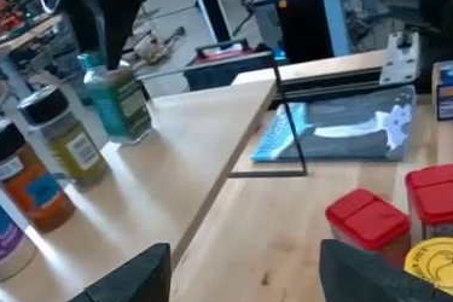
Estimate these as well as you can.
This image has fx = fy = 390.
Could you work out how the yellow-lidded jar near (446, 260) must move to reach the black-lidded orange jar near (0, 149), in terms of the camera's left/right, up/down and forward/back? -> 33.0 cm left / 8.0 cm up / 8.4 cm forward
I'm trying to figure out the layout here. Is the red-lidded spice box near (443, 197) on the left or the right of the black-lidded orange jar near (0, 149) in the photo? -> right
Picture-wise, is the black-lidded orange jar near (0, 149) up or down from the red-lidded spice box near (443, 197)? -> up
